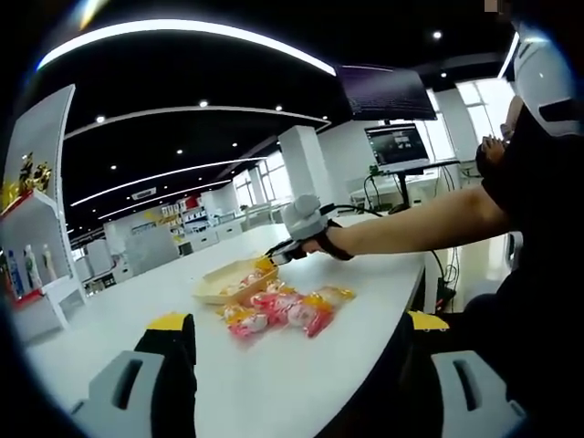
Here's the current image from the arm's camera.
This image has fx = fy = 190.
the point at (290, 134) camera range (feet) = 14.2
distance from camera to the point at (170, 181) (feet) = 16.0
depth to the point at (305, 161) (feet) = 13.8
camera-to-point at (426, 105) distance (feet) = 2.6
